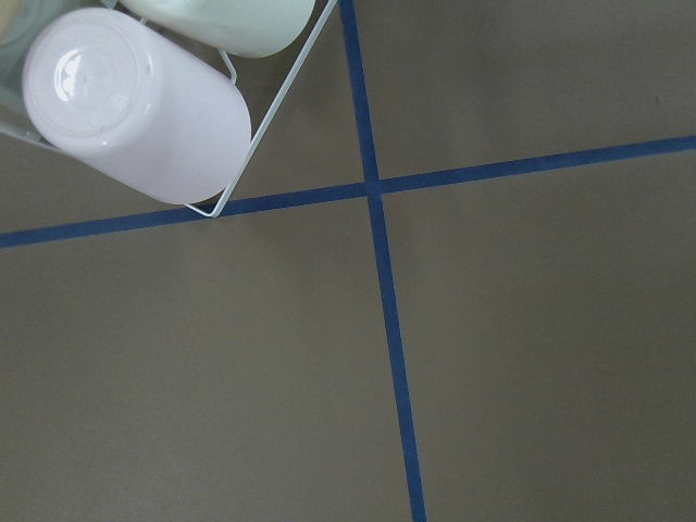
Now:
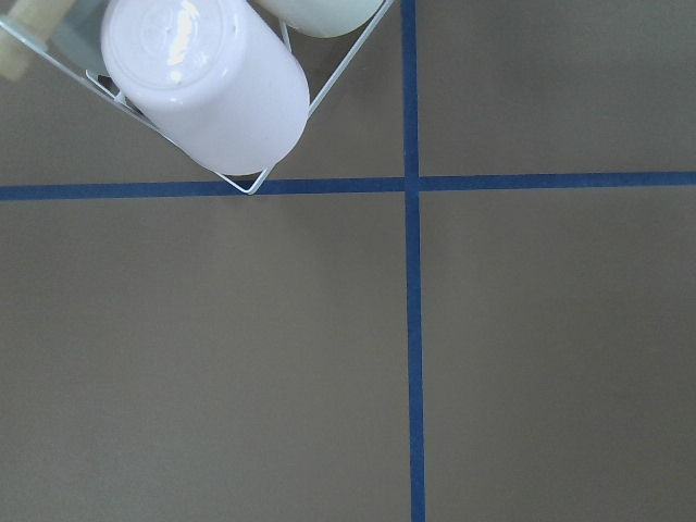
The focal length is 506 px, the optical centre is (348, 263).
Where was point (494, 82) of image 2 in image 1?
[442, 76]
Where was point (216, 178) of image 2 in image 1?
[177, 207]
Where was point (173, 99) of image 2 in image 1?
[99, 145]
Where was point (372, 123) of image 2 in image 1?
[326, 132]
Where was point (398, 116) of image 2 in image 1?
[351, 123]
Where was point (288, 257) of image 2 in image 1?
[260, 274]
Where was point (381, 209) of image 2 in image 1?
[345, 216]
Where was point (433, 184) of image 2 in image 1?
[394, 185]
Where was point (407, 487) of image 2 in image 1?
[404, 487]
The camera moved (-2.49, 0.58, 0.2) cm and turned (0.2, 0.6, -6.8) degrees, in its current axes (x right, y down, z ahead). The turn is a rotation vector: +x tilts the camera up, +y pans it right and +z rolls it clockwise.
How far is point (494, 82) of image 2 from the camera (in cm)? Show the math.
In image 1: (442, 76)
Lens distortion: small
With the camera's turn undone = (442, 76) rotated by (-0.2, -0.6, 6.8) degrees = (458, 90)
Parallax in x = 458 - 494 = -36 px
Pixels from centre = 458 - 348 = 110 px
Depth = (focal length * move right - pixels from centre * move ahead) / parallax = (506 * (-2.49) - 110 * 0.2) / (-36) = (-1259.94 - 22) / (-36) = -1281.94 / (-36) = 35.6 cm
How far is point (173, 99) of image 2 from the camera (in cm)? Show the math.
In image 1: (99, 145)
Lens distortion: small
With the camera's turn undone = (99, 145) rotated by (-0.2, -0.6, 6.8) degrees = (108, 117)
Parallax in x = 108 - 173 = -65 px
Pixels from centre = 108 - 348 = -240 px
Depth = (focal length * move right - pixels from centre * move ahead) / parallax = (506 * (-2.49) - (-240) * 0.2) / (-65) = (-1259.94 - (-48)) / (-65) = -1211.94 / (-65) = 18.6 cm
